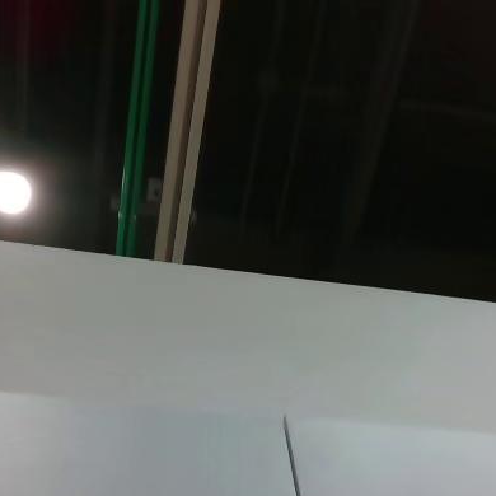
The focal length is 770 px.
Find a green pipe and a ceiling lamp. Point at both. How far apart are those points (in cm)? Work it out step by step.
Green pipe: at (132, 127), depth ≈ 224.5 cm
Ceiling lamp: at (6, 191), depth ≈ 231.7 cm
Difference across the image ≈ 42.6 cm
Depth difference = 231.7 − 224.5 = 7.2 cm
Distance = √(difference across the image² + depth difference²) = √(42.6² + 7.2²) = 43.2 cm
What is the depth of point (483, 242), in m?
2.606
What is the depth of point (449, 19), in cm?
220.1
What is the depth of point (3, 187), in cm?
230.7
